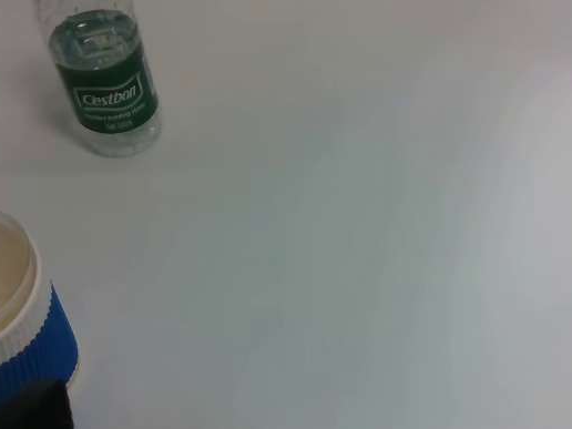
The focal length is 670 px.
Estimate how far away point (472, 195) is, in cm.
45.3
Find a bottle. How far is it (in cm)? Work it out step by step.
Location: (105, 81)
Opposite edges: (62, 83), (146, 61)
Size in pixels = sqrt((146 - 62)^2 + (83 - 61)^2) = 87 px
Real size: about 5.3 cm
Distance = focal length * real size / size in pixels = 670 * 5.3 / 87 = 40.8 cm
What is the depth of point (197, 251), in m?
0.408
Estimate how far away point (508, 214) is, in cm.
44.5
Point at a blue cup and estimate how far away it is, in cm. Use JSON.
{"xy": [11, 322], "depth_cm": 28.7}
